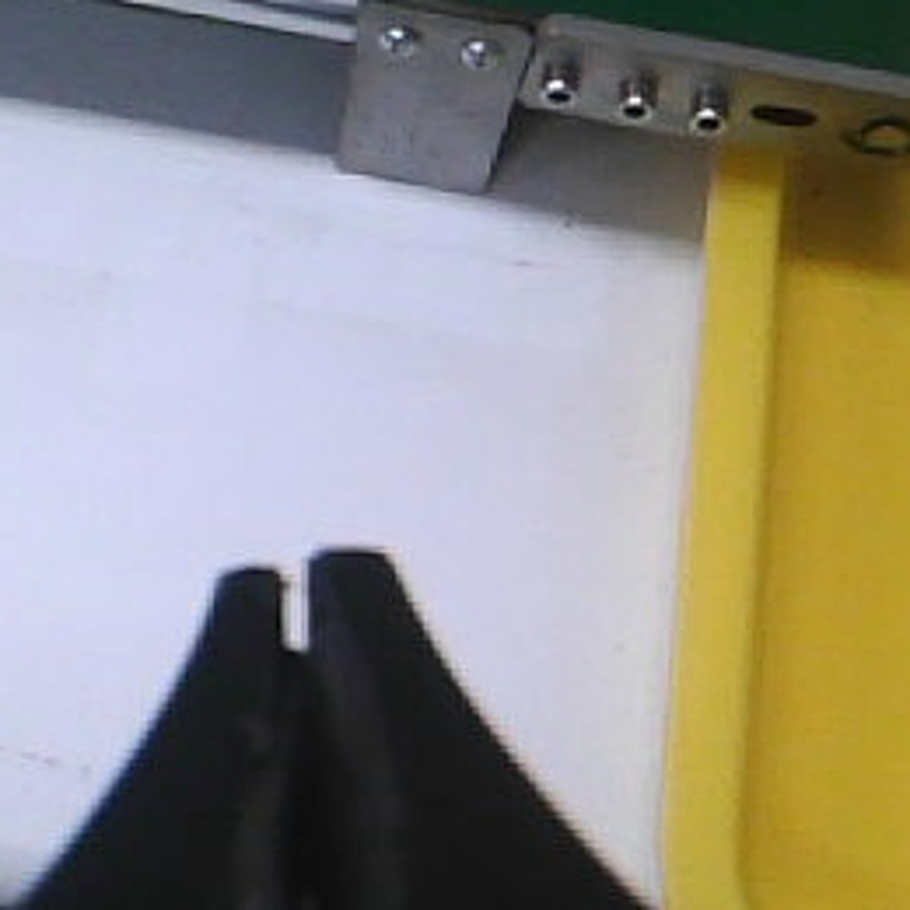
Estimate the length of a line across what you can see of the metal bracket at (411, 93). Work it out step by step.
Physical size ≈ 3.2 cm
Edge pixels: (350, 83), (508, 110)
Size in the image = √((508 − 350)² + (110 − 83)²) = 160 px
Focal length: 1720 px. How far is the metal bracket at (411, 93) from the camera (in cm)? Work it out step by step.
Distance from the camera = focal length × physical size ÷ size in the image = 1720 × 3.2 ÷ 160 = 34.4 cm
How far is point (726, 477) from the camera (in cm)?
32.4
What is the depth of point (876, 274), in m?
0.373
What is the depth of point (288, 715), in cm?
9.1
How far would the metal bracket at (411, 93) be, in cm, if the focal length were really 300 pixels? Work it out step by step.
Distance from the camera = focal length × physical size ÷ size in the image = 300 × 3.2 ÷ 160 = 6.0 cm
